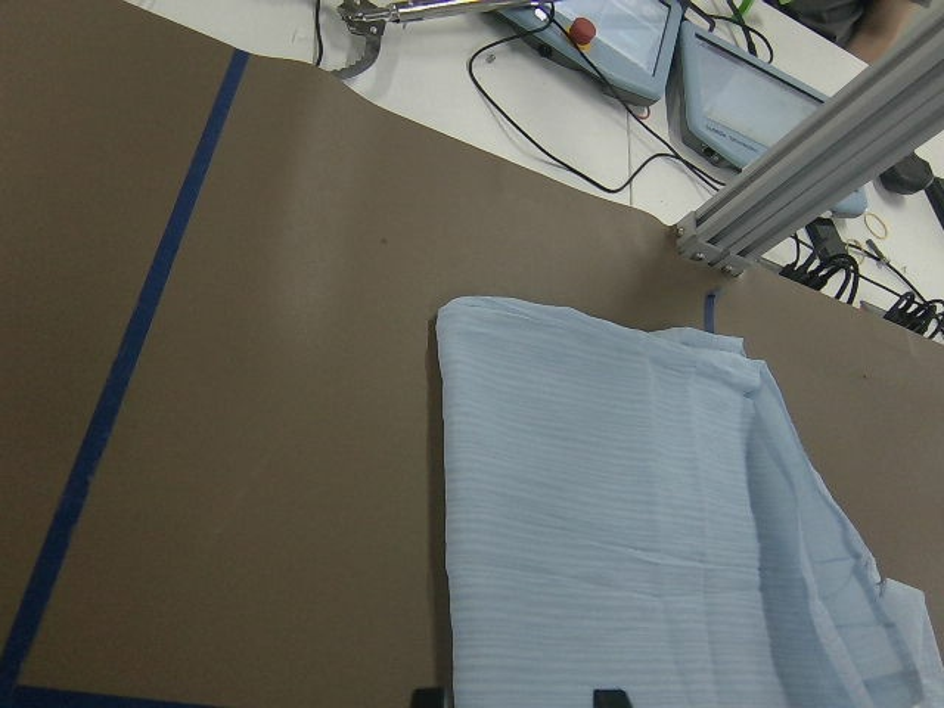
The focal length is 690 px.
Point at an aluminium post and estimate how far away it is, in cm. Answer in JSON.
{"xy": [810, 162], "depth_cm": 47.8}
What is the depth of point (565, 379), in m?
0.471
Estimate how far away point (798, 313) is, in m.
0.625
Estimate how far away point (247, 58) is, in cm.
46.9
